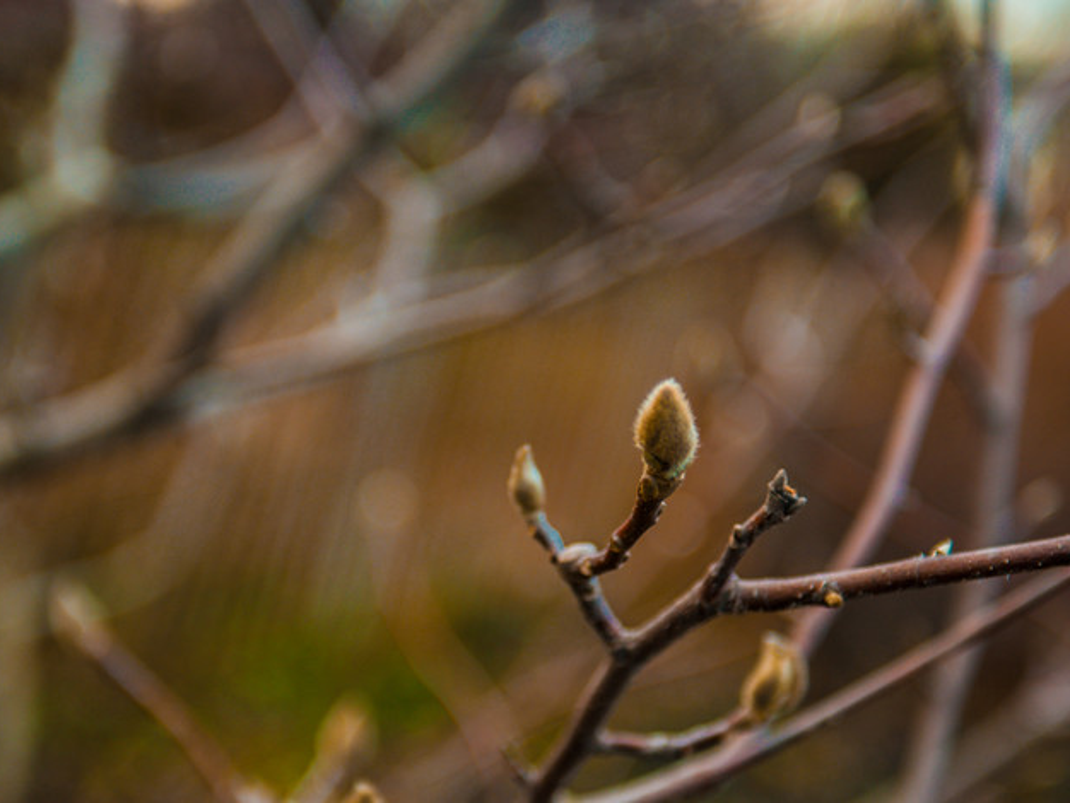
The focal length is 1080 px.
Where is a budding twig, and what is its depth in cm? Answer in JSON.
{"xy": [658, 474], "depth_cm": 15.5}
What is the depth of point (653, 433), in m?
0.15
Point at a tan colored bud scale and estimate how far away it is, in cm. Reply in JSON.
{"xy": [667, 431], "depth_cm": 15.2}
